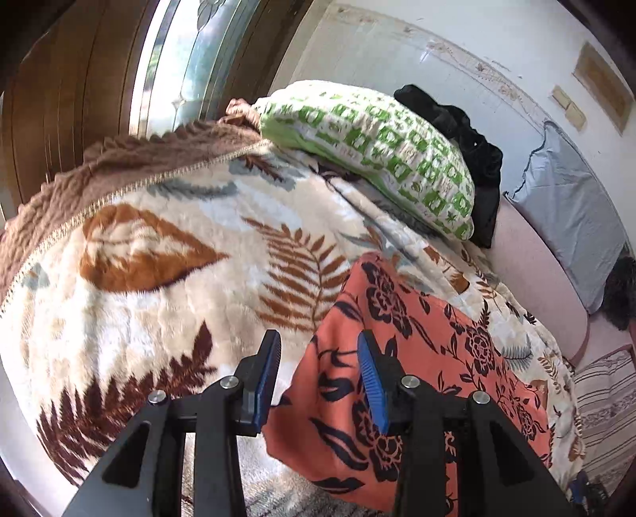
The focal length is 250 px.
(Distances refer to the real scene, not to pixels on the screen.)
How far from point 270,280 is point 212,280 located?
0.057 metres

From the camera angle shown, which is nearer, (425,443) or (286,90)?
(425,443)

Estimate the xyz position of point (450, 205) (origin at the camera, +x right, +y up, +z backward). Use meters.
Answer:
(0.260, 0.134, -0.412)

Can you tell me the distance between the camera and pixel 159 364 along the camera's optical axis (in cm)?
13.7

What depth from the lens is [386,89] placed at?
27.14 inches

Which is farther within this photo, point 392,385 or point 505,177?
point 505,177

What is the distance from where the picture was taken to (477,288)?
1.530 feet

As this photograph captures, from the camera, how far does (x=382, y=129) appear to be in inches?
15.07

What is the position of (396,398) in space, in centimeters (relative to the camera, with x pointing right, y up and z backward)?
(2.7, -4.2, -7.1)

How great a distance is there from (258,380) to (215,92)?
951 mm

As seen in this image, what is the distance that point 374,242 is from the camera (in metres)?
0.350

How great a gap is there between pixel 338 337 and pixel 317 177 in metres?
0.345

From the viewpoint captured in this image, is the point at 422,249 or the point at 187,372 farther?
the point at 422,249

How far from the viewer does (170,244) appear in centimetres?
20.3

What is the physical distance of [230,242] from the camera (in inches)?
9.64

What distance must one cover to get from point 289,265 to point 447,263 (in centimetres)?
33.3

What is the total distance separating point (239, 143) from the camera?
15.93 inches
